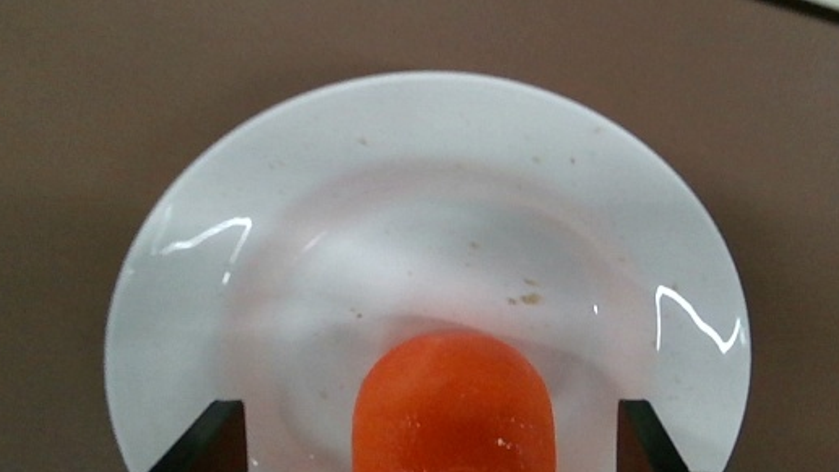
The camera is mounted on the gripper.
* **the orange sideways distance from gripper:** 4 mm to the right
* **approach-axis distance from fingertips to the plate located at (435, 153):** 53 mm
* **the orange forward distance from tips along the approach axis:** 25 mm
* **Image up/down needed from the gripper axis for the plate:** up
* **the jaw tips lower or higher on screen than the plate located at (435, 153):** lower
